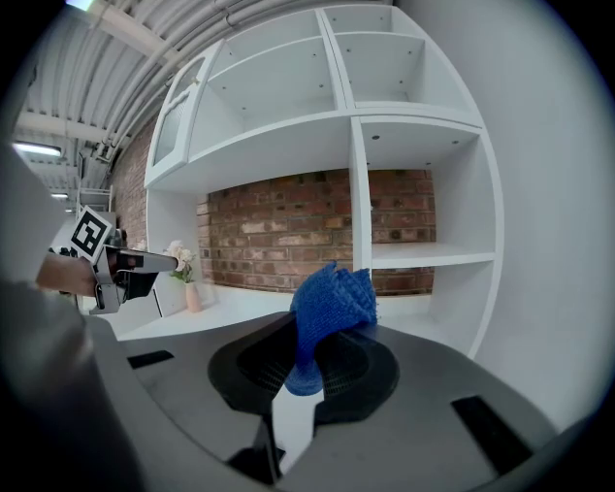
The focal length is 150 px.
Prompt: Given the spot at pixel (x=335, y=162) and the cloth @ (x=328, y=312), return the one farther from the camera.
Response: The spot at pixel (x=335, y=162), I'd say.

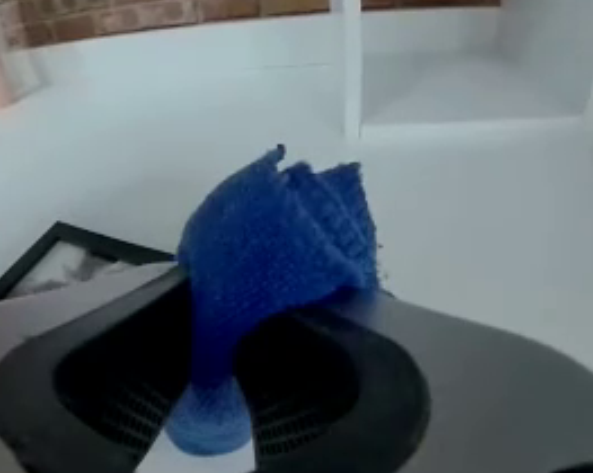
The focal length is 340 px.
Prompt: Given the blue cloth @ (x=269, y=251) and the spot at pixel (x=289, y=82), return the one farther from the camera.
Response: The spot at pixel (x=289, y=82), I'd say.

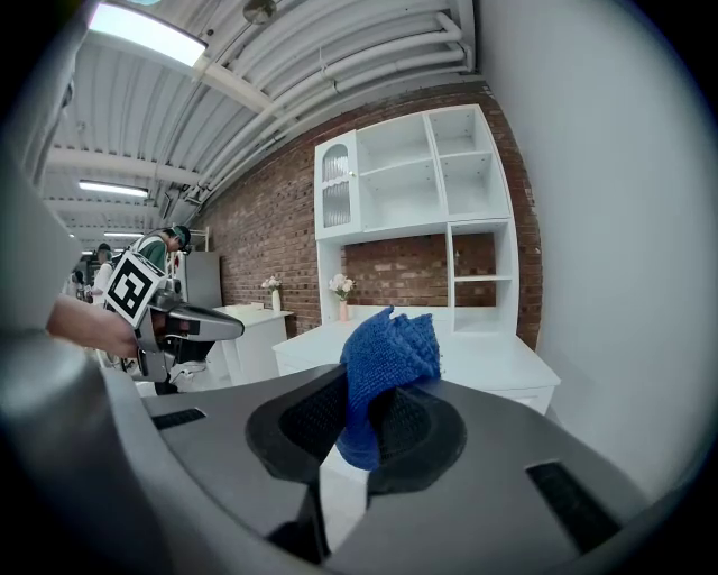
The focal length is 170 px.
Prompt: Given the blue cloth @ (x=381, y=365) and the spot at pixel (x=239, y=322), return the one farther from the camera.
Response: The spot at pixel (x=239, y=322), I'd say.

